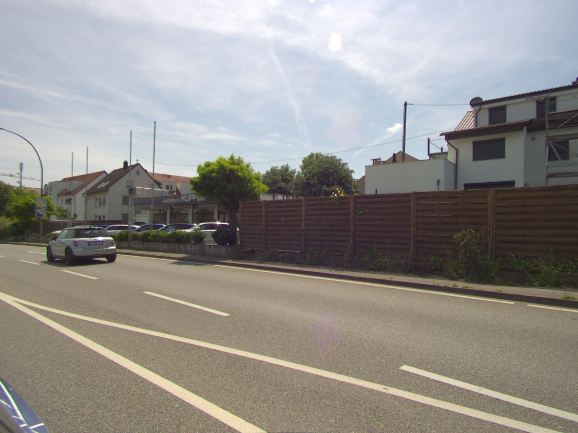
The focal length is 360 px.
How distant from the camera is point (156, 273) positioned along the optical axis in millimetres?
11060

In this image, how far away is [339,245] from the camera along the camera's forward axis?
36.3 ft

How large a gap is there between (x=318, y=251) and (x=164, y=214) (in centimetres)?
3323

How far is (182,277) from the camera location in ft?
32.8

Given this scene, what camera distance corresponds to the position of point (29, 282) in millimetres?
9715

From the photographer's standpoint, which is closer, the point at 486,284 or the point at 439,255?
the point at 486,284

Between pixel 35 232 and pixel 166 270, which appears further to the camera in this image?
pixel 35 232

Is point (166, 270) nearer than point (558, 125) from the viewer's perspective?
Yes

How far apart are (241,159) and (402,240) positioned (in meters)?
8.83

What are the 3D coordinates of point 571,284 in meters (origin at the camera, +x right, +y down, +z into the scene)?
(5.62, 1.32, 7.10)

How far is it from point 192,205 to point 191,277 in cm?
2453

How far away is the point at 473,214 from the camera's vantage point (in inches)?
340

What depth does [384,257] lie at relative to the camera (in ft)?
33.0

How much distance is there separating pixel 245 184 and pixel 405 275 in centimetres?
853

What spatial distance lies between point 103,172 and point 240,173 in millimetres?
72740

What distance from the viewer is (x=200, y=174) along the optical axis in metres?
15.1

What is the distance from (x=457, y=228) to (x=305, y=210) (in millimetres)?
4761

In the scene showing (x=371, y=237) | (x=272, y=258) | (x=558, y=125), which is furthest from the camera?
(x=558, y=125)

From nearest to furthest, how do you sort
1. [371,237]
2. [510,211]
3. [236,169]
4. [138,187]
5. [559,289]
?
[559,289]
[510,211]
[371,237]
[236,169]
[138,187]

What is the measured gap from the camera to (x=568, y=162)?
19.1 meters

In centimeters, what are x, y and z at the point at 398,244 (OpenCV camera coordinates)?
(302, 76, 989)

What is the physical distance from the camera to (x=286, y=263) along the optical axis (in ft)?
39.3

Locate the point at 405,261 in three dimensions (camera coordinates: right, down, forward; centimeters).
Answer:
(311, 116, 959)
